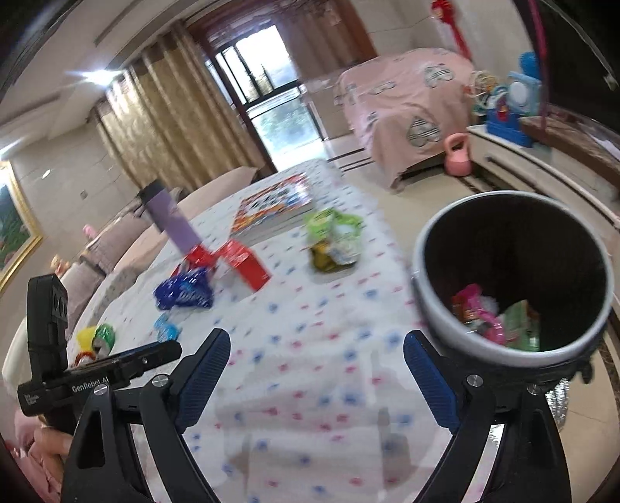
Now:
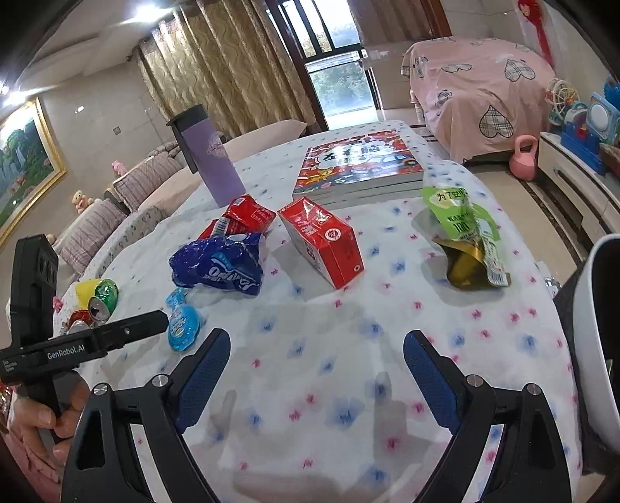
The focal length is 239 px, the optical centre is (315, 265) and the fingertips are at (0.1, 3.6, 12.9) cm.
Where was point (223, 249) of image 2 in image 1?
[186, 280]
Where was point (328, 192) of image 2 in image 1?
[252, 232]
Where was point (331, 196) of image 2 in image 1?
[255, 234]
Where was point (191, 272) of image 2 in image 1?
[168, 299]
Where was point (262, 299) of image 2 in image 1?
[214, 308]
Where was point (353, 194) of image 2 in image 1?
[269, 229]
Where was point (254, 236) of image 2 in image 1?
[203, 268]
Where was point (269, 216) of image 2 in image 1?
[214, 257]
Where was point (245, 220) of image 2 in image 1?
[198, 262]
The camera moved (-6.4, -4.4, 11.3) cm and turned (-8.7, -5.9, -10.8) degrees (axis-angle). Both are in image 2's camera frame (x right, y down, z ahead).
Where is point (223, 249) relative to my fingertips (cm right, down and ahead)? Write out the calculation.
Match in image 1: (186, 280)
Lens distortion: too large to triangulate
Depth by eye ≈ 20.4 cm
Right of the camera ≈ -8.3 cm
Down from the camera ≈ -1.4 cm
From the fingertips = (right, down, depth) − fingertips = (-8.3, -1.4, 20.4) − (0.1, 3.6, 12.9) = (-8.4, -5.0, 7.5) cm
Between the fingers? no
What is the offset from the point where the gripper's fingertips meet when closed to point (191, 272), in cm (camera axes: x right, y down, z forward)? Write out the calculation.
Match in image 1: (168, 299)
Lens distortion: large, but it mostly cancels out here
With the camera's turn undone = (168, 299) rotated by (8.7, 5.9, 10.8) degrees = (200, 238)
Shift in y = 238 − 272 = -34 px
Pixels from centre = 238 − 265 = -27 px
Depth = (focal length × move down − pixels from centre × move ahead) ÷ shift = (239 × (-4.4) − (-27) × 11.3) ÷ (-34) = (-1051.6 − (-305.1)) ÷ (-34) = -746.5 ÷ (-34) = 22.0 cm
Right of the camera ≈ -12.6 cm
Down from the camera ≈ 0.7 cm
From the fingertips = (right, down, depth) − fingertips = (-12.6, 0.7, 22.0) − (0.1, 3.6, 12.9) = (-12.7, -2.9, 9.1) cm
Between the fingers? no
